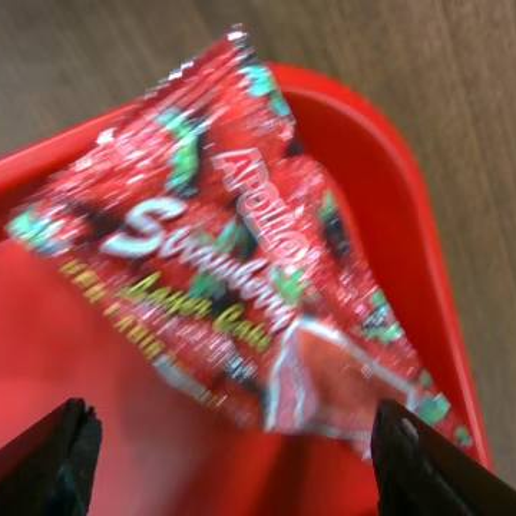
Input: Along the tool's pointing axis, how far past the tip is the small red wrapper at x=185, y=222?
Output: Roughly 1.6 cm.
